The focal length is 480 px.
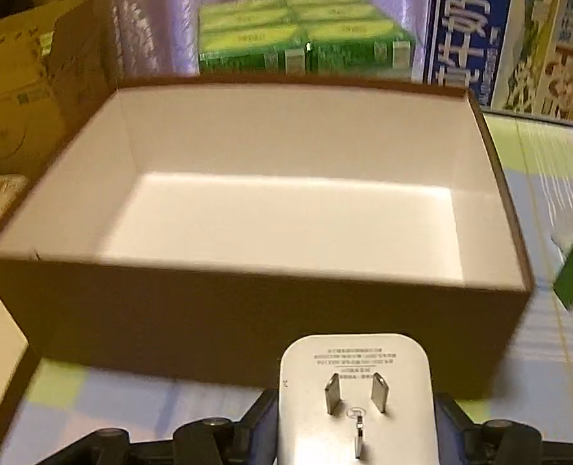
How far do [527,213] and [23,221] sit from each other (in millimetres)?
461

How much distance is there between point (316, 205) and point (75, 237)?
8.84 inches

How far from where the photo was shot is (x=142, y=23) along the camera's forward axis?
141.5 centimetres

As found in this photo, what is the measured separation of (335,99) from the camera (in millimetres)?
420

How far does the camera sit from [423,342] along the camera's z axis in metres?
0.259

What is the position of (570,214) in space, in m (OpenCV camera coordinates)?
(0.294, -0.025, 0.444)

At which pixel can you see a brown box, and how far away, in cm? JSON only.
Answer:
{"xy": [254, 287], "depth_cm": 24.9}

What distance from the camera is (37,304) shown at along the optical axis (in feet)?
0.990

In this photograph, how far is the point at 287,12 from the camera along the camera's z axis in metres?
0.637

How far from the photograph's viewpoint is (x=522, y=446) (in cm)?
7.9

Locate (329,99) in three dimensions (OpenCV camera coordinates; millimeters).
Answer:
(36, -119, 419)

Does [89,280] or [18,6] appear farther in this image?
[18,6]

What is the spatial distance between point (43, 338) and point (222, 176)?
0.239 metres

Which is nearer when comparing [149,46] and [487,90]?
[487,90]

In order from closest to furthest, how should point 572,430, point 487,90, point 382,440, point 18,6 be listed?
point 382,440, point 572,430, point 487,90, point 18,6

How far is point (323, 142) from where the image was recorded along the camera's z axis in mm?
450

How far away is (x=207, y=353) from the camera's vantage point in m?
0.299

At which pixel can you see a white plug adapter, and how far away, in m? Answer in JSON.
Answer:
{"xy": [356, 423], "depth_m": 0.125}

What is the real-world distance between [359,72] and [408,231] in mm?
240
